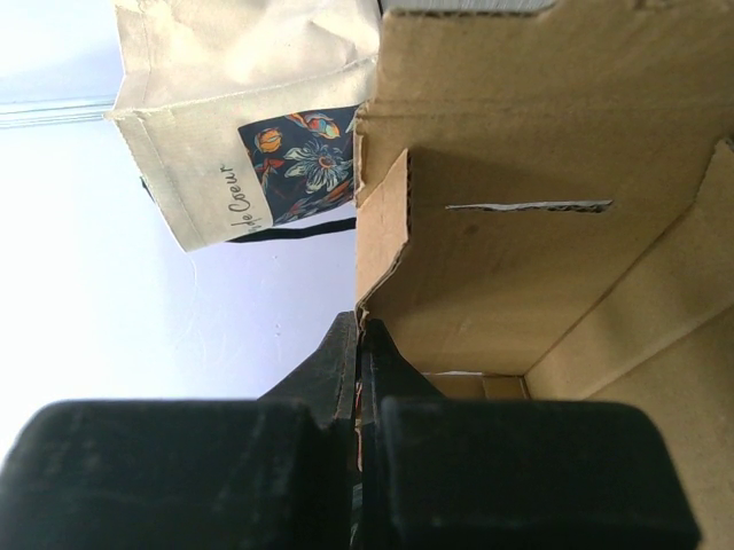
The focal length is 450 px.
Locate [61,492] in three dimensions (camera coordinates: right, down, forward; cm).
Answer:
(-2.1, 1.5, 3.0)

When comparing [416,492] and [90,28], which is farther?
[90,28]

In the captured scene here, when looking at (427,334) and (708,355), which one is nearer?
(708,355)

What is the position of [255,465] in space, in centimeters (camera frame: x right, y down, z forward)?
(-0.8, 1.4, 3.2)

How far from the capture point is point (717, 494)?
4.23 inches

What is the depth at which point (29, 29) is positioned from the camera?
59.7cm

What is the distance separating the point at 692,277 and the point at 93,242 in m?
0.821

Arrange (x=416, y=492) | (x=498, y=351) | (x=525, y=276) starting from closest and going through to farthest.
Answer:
(x=416, y=492) → (x=525, y=276) → (x=498, y=351)

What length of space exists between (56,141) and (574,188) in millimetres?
898

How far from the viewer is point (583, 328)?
0.506 feet

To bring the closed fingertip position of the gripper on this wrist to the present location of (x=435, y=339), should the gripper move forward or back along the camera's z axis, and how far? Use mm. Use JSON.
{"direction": "forward", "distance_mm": 25}

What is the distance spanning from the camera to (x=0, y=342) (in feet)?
2.274

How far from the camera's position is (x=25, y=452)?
0.032 m

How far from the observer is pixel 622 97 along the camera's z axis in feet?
0.267

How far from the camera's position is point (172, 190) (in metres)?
0.442

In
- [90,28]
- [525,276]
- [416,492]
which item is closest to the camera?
[416,492]

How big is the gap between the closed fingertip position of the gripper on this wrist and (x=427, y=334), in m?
0.032

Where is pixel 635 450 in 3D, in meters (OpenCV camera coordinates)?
(0.020, 0.013, 0.033)

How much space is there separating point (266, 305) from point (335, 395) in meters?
0.673

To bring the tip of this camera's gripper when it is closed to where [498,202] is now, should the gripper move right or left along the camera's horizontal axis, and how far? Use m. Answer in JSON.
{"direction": "right", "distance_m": 0.033}

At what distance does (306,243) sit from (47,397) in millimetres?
466

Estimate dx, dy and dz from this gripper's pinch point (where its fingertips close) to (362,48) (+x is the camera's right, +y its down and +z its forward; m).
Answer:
(-0.002, -0.219, 0.247)

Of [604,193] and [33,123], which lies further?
[33,123]

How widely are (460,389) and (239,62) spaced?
37.7cm

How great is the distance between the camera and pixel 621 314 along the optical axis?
0.438 ft

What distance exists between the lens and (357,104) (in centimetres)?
43.5

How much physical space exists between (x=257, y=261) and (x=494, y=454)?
74.2cm
